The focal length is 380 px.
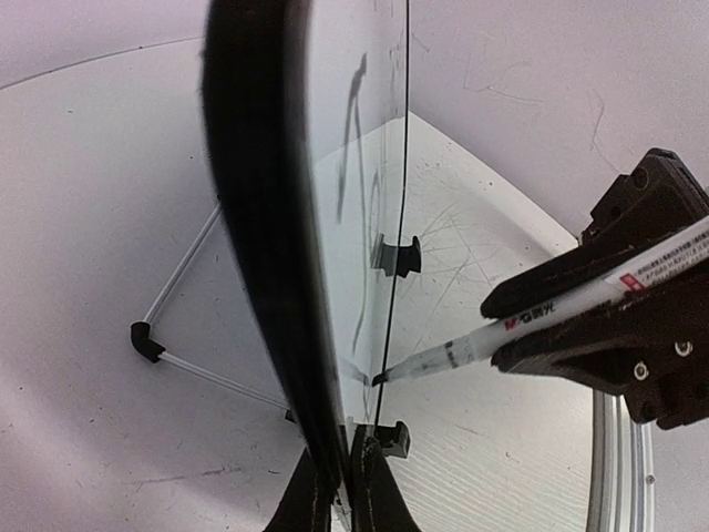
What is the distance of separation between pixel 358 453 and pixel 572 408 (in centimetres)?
33.7

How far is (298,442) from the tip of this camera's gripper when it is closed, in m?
0.119

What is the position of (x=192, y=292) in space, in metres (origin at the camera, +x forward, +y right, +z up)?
(0.232, -0.100, -0.021)

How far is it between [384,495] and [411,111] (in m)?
0.675

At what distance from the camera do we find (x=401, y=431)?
0.193 meters

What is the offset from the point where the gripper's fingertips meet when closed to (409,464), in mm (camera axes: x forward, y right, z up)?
(120, 40, -79)

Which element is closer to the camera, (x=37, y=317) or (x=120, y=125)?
(x=37, y=317)

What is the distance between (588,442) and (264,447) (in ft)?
1.013

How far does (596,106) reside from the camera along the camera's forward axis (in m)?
0.500

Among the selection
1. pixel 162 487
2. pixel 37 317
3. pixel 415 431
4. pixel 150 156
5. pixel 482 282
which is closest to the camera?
pixel 162 487

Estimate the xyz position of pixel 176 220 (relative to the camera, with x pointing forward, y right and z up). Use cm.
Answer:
(26.4, -12.6, 2.9)

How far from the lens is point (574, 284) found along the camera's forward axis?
0.089 m

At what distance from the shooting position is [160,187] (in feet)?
0.905

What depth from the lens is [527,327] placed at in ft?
0.302

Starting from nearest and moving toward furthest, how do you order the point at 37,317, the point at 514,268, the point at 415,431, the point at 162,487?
the point at 162,487
the point at 37,317
the point at 415,431
the point at 514,268

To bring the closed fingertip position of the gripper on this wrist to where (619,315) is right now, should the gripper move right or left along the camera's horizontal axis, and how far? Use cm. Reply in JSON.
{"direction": "right", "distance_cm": 7.3}

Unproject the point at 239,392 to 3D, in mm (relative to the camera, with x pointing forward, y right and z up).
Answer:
(202, -60, -77)

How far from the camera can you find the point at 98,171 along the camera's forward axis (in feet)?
0.845

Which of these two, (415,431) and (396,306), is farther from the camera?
(396,306)

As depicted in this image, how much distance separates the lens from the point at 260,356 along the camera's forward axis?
22.4cm

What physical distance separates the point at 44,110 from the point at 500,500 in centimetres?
52.1

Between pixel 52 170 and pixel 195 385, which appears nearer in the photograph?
pixel 195 385

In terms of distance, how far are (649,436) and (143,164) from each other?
601 mm

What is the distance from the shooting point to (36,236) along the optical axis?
19.8 cm

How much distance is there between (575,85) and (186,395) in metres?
0.671

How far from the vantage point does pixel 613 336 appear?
0.268ft

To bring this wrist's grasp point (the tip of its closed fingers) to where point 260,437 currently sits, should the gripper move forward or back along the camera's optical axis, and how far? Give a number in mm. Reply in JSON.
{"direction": "forward", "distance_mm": 97}
